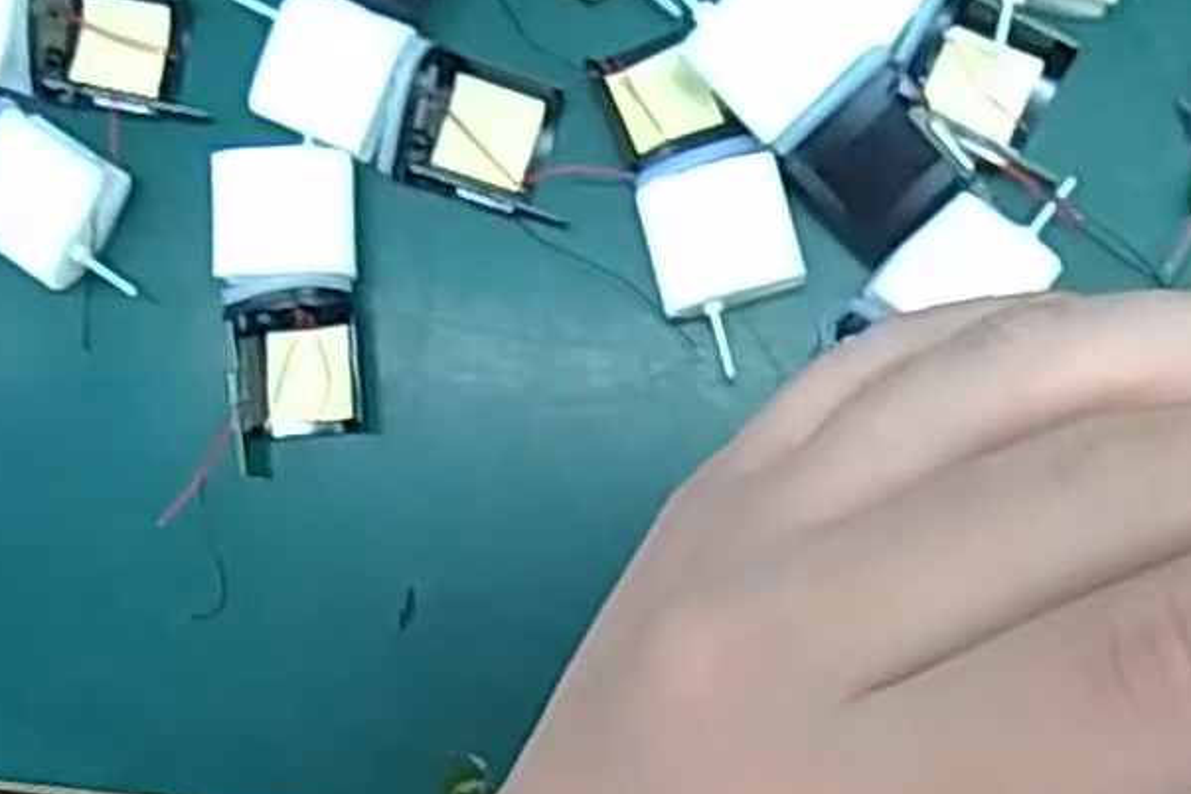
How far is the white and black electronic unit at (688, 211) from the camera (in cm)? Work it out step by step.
Edges: (639, 50), (736, 381)
True size ≈ 9.0 cm
Apparent size = √((736 - 639)² + (381 - 50)²) = 345 px
Focal length ≈ 1440 px
Distance from the camera = focal length · true size / apparent size = 1440 · 9.0 / 345 = 37.6 cm
